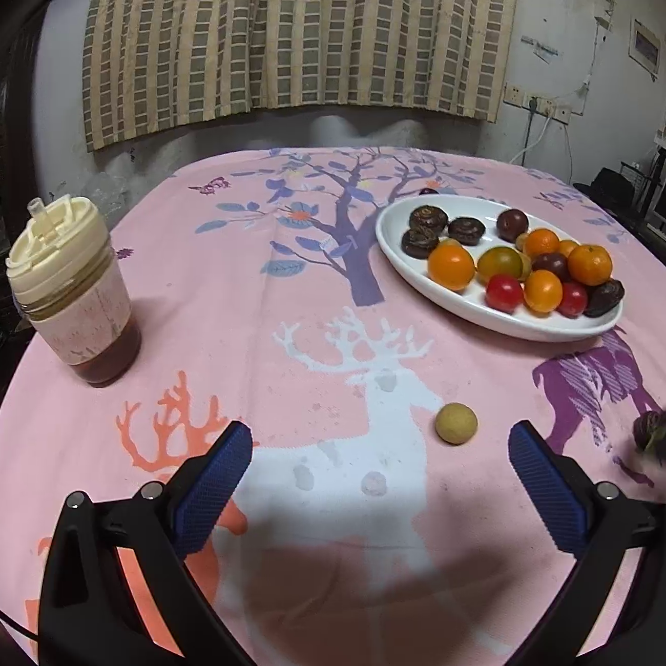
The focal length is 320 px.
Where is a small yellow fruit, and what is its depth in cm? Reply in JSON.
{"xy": [456, 423], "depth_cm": 16.0}
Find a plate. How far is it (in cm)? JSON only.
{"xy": [512, 328], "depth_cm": 19.9}
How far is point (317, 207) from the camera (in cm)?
36.5
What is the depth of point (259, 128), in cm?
80.6
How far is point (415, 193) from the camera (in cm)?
41.6
